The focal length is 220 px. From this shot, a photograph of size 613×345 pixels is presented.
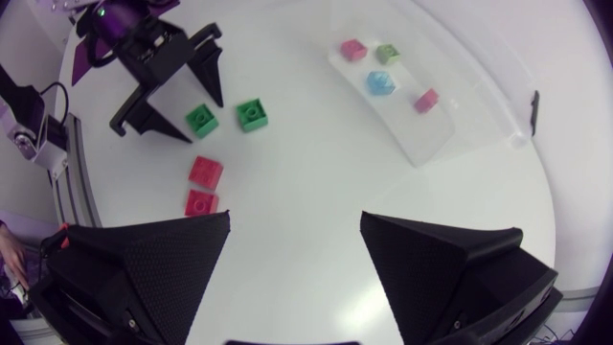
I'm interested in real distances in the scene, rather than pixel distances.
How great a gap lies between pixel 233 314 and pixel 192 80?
336 mm

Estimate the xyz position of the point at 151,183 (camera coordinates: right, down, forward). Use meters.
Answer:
(-0.196, 0.030, 0.244)

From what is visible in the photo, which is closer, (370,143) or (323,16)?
(370,143)

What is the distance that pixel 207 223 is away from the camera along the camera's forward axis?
3.18 inches

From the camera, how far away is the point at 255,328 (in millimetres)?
200

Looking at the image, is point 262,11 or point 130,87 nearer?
point 130,87

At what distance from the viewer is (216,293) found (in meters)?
0.210

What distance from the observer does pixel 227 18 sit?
0.351 m

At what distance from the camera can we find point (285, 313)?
210 mm

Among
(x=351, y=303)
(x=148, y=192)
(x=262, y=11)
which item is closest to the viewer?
(x=351, y=303)

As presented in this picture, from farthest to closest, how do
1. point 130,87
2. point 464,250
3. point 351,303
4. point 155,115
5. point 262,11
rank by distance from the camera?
point 262,11
point 130,87
point 351,303
point 155,115
point 464,250

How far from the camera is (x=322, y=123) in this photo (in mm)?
288

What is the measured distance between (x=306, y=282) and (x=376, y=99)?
0.896ft

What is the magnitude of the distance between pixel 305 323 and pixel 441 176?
0.911ft

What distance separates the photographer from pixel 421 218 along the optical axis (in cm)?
25.6

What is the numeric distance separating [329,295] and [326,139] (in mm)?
196

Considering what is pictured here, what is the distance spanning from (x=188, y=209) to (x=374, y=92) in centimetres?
29.1

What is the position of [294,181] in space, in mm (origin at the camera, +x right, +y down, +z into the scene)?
(-4, 24, 261)

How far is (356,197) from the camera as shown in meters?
0.260

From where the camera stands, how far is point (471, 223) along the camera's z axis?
258mm

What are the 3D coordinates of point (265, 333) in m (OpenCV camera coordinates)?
(-0.038, 0.206, 0.198)

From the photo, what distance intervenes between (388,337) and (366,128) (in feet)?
0.973
